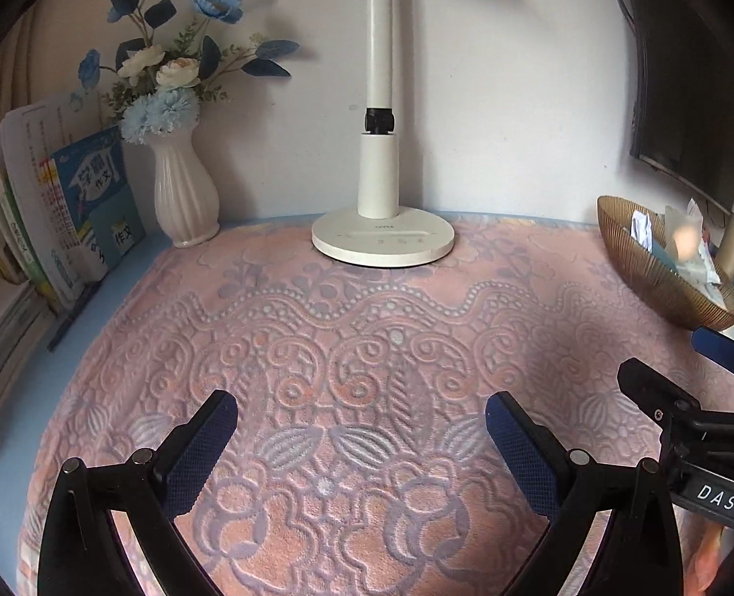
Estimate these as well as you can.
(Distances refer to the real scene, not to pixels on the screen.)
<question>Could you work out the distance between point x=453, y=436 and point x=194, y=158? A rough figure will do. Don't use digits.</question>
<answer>Sixteen inches.</answer>
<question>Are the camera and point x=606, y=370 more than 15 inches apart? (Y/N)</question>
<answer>N.</answer>
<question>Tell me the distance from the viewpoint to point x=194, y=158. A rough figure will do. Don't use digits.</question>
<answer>Twelve inches.</answer>
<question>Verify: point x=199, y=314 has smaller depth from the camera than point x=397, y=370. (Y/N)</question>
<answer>N.</answer>
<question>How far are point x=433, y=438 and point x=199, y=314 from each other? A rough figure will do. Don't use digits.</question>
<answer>Eight inches.</answer>
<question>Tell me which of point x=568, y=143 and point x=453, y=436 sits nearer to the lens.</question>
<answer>Point x=453, y=436.</answer>
